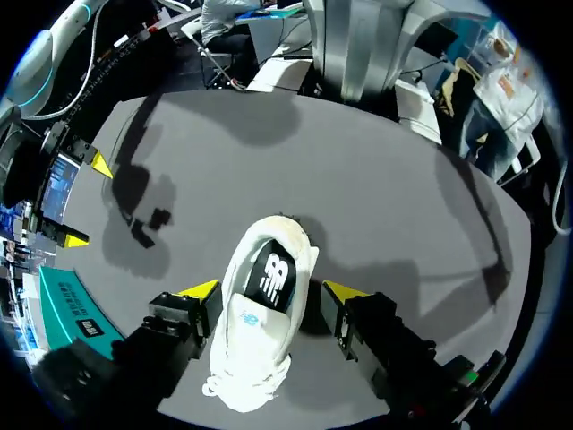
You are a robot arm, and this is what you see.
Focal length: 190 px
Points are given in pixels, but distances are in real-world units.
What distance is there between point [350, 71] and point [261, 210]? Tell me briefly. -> From point [350, 71] to point [261, 210] it is 0.55 meters.
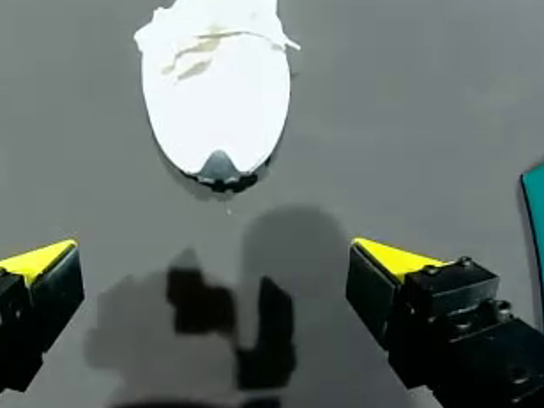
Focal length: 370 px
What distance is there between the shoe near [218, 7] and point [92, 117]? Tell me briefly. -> From the shoe near [218, 7] to point [92, 117] it is 0.13 meters.
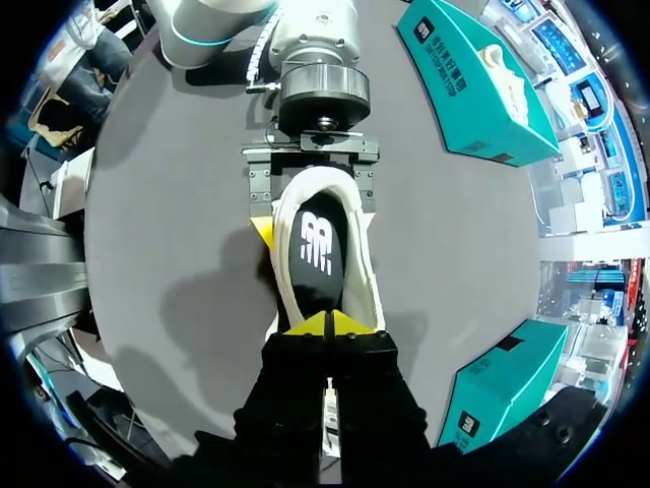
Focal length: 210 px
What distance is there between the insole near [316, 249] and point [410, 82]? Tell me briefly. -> From the insole near [316, 249] to point [410, 82] it is 0.35 meters.
